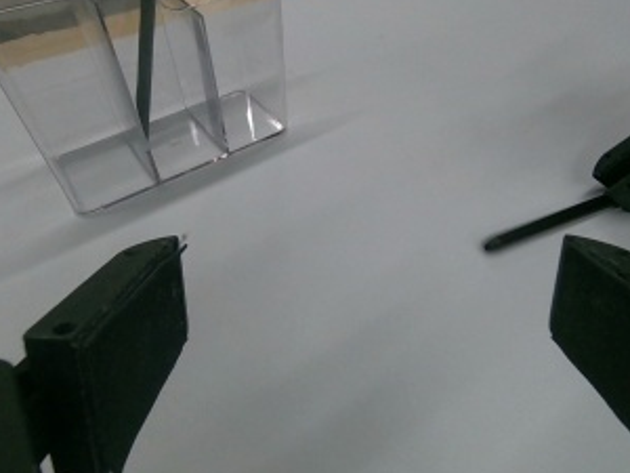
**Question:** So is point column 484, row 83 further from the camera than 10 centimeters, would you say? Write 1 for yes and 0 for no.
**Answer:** 1

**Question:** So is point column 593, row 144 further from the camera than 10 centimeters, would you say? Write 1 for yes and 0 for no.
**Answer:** 1

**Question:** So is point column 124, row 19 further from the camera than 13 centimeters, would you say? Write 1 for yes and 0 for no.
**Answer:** 1

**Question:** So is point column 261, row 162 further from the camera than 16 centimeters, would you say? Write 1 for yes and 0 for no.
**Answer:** 1

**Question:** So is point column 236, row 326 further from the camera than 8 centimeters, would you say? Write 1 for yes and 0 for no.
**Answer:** 1

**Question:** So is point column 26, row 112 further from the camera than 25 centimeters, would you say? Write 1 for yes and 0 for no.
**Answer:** 0

